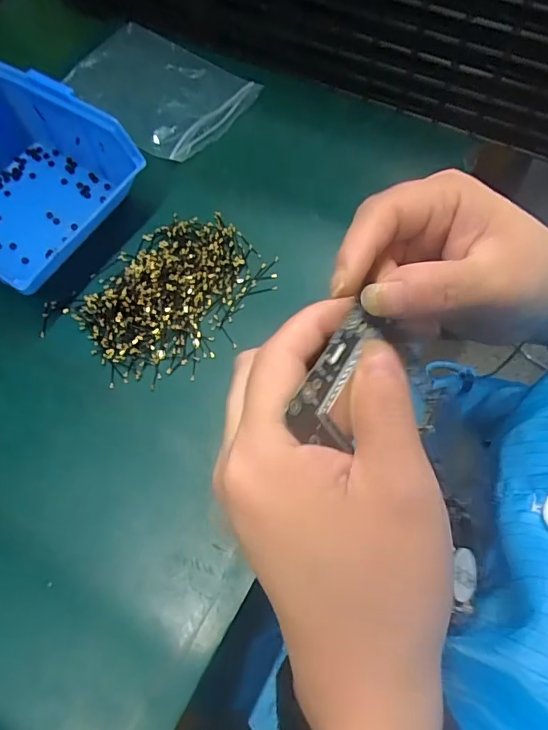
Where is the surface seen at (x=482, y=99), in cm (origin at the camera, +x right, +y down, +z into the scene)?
(14.8, -18.9, 34.2)

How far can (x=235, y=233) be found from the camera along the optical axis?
0.342 metres

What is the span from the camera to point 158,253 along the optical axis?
0.330 metres

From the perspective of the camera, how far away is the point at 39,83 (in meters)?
0.324

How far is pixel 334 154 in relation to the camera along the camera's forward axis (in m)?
0.375

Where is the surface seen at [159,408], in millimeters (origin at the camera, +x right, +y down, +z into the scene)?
(-70, 27, 297)

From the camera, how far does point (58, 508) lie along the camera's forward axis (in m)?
0.277

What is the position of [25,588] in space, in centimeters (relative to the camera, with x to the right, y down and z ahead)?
(-13.6, 12.2, 26.3)

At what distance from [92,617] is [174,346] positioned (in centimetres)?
16.1

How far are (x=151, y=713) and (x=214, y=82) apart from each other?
0.430 m

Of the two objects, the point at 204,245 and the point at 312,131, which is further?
the point at 312,131

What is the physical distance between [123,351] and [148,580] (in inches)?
5.45

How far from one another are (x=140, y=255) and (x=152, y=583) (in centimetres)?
21.2

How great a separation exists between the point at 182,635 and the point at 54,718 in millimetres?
72

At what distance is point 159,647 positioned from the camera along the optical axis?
248mm

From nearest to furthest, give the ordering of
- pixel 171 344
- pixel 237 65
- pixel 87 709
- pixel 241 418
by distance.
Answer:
pixel 241 418 → pixel 87 709 → pixel 171 344 → pixel 237 65

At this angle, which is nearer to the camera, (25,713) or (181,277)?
(25,713)

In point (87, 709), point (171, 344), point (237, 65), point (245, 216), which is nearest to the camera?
point (87, 709)

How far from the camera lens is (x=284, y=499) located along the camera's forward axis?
0.425ft

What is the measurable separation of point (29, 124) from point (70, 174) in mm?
48

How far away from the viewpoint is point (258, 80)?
1.285 ft

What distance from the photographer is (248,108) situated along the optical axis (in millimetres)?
369

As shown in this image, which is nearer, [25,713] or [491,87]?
[25,713]
